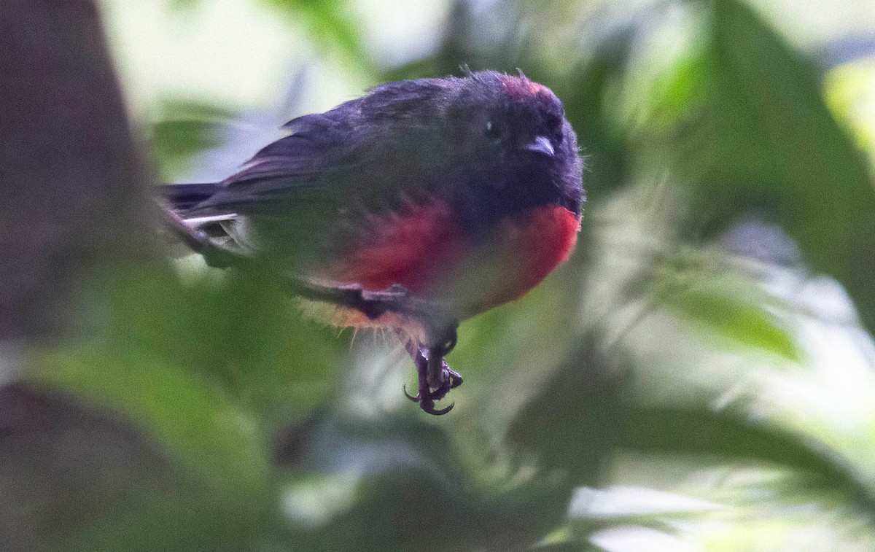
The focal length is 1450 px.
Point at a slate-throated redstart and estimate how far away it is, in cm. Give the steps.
Pixel: (413, 197)
Edge pixels: (182, 214), (581, 183)
Size in pixels = sqrt((581 - 182)**2 + (214 - 183)**2) = 400 px
Physical size ~ 7.3 cm
Depth = focal length * physical size / size in pixels = 1450 * 7.3 / 400 = 26.5 cm
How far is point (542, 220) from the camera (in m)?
0.271
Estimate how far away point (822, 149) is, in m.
0.205
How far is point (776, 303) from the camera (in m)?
0.233
